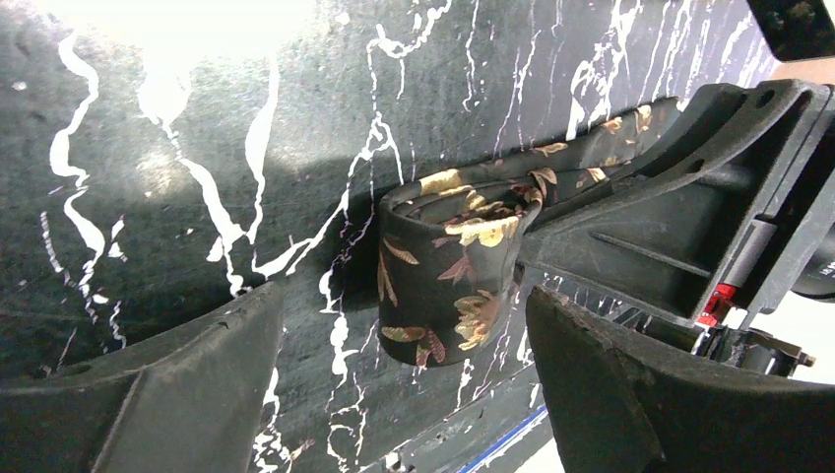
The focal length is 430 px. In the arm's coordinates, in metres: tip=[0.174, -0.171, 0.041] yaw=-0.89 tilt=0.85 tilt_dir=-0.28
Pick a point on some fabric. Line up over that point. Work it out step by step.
Fabric: at (453, 291)
Where the gripper would land: (402, 291)
Gap right in the image: about 0.009 m
Gap up in the image: about 0.004 m
Image right, in the arm's axes = (cos(yaw), sin(yaw)) = (cos(-0.89), sin(-0.89)) = (0.629, -0.777)
Image up, in the arm's axes = (-sin(yaw), cos(yaw)) = (0.777, 0.629)
Move = gap right * image right + gap up * image up = 0.009 * (0.629, -0.777) + 0.004 * (0.777, 0.629) = (0.009, -0.004) m
Target = tip + move = (0.174, -0.171) + (0.009, -0.004) = (0.183, -0.175) m
Distance to move = sqrt(0.009^2 + (-0.004)^2) = 0.010 m
Lined up already (within 0.02 m)? 0.010 < 0.02, so yes
